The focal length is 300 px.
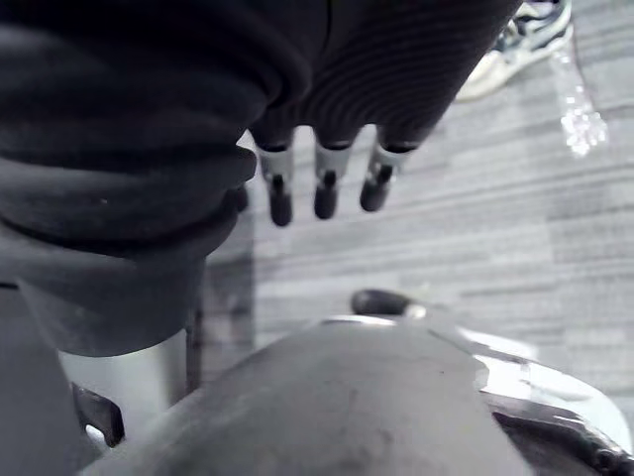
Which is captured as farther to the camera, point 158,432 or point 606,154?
point 606,154

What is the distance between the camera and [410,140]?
98mm

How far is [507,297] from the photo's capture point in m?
0.496

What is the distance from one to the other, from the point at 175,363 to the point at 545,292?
1.907 ft

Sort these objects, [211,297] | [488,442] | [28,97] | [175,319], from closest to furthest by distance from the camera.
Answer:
[28,97] → [175,319] → [488,442] → [211,297]

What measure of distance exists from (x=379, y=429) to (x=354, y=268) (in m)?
0.513

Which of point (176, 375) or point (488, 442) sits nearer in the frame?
point (176, 375)

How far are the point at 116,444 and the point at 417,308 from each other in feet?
1.671

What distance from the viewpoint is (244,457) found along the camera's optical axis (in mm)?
61

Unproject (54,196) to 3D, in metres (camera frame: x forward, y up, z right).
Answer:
(0.039, 0.007, -0.033)

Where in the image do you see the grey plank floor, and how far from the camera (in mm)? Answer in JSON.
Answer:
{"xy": [475, 198], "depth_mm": 528}

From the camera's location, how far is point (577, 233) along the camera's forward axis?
47.5 cm

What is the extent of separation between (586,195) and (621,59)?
233mm

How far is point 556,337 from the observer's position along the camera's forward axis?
1.531ft

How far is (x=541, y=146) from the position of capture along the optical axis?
503 mm

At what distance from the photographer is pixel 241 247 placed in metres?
0.686

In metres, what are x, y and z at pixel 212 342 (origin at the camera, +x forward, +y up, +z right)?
(0.678, -0.210, -0.218)

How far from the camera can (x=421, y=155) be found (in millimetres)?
566
